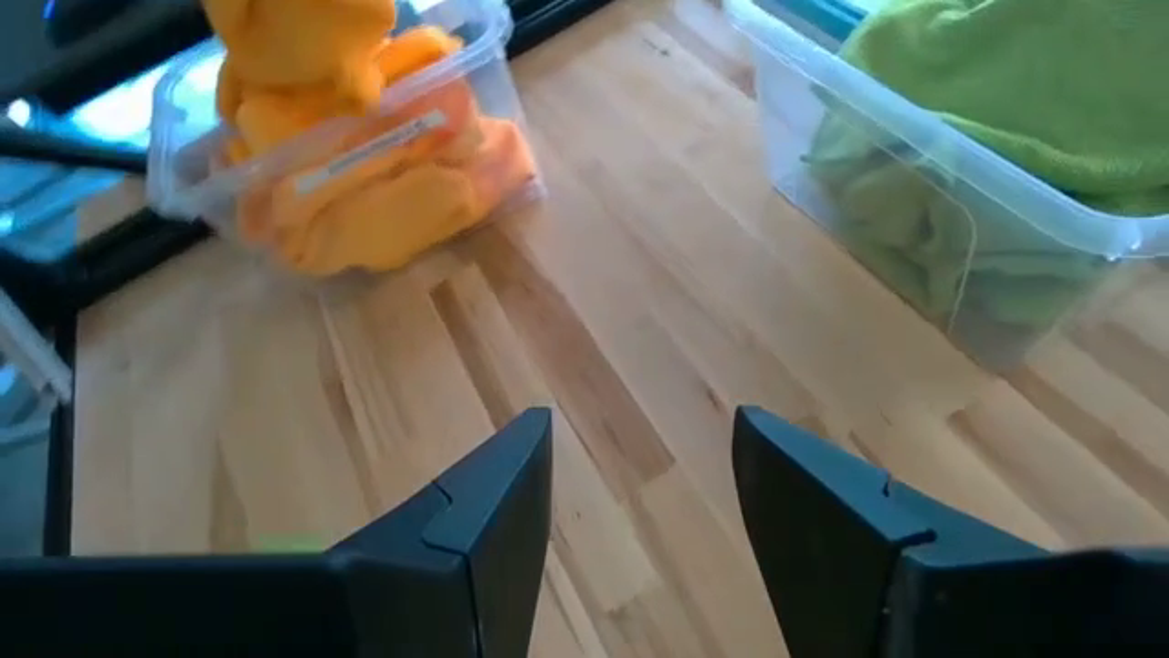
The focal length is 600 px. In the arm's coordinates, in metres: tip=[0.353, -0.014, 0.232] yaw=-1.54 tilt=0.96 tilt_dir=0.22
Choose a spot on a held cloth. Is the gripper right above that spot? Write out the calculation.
Held cloth: pixel (300, 53)
Where the gripper would land: (741, 613)
Error right in the image ≈ -0.220 m
Error up in the image ≈ 0.302 m
Image right, in the arm's axes = (cos(yaw), sin(yaw)) = (cos(-1.54), sin(-1.54)) = (0.031, -1.000)
Image up, in the arm's axes = (-sin(yaw), cos(yaw)) = (1.000, 0.031)
Move = error right · image right + error up · image up = -0.220 · (0.031, -1.000) + 0.302 · (1.000, 0.031) = (0.295, 0.229) m
Goal = tip + move = (0.353, -0.014) + (0.295, 0.229) = (0.648, 0.215) m
Length of the move = √(0.295² + 0.229²) = 0.373 m
Lined up (within 0.02 m)? 0.373 ≥ 0.02, so no
